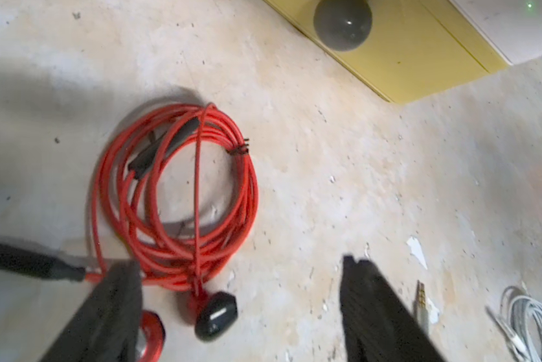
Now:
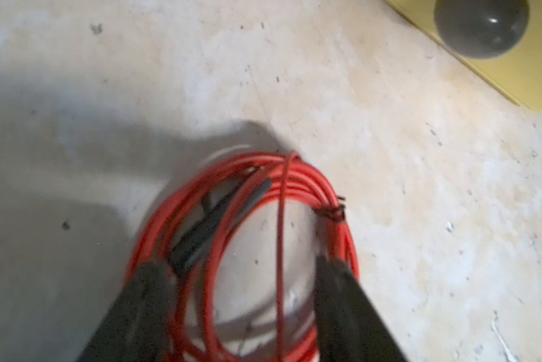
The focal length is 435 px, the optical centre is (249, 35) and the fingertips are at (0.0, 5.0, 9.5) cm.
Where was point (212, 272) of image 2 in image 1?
[155, 181]
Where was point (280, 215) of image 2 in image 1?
[203, 149]
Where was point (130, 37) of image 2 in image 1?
[99, 23]
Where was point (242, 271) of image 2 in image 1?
[178, 187]
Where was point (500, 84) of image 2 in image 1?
[370, 80]
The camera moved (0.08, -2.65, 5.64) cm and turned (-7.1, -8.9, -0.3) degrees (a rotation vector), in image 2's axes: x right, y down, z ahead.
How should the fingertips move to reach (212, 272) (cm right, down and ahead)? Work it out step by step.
Same point in image 1: (155, 181)
Lens distortion: small
Without the rotation = (155, 181) rotated by (7.1, 8.9, 0.3) degrees = (225, 120)
Disparity in y = 120 - 272 = -152 px
Pixels from centre = 120 - 35 = 85 px
Depth = (focal length · move down - pixels from centre · move ahead) / disparity = (435 · (-2.65) - 85 · 5.64) / (-152) = (-1152.75 - 479.4) / (-152) = -1632.15 / (-152) = 10.7 cm
Right of the camera ≈ -0.9 cm
Down from the camera ≈ 5.5 cm
From the fingertips = (right, down, depth) - fingertips = (-0.9, 5.5, 10.7) - (0.0, 5.0, 9.5) = (-0.9, 0.5, 1.2) cm
Between the fingers? maybe
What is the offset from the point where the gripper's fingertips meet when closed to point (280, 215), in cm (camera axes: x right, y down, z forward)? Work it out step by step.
Same point in image 1: (203, 149)
Lens distortion: small
Without the rotation = (203, 149) rotated by (7.1, 8.9, 0.3) degrees = (271, 92)
Disparity in y = 92 - 215 = -123 px
Pixels from centre = 92 - 35 = 57 px
Depth = (focal length · move down - pixels from centre · move ahead) / disparity = (435 · (-2.65) - 57 · 5.64) / (-123) = (-1152.75 - 321.48) / (-123) = -1474.23 / (-123) = 12.0 cm
Right of the camera ≈ 0.9 cm
Down from the camera ≈ 4.6 cm
From the fingertips = (right, down, depth) - fingertips = (0.9, 4.6, 12.0) - (0.0, 5.0, 9.5) = (0.9, -0.4, 2.5) cm
Between the fingers? no
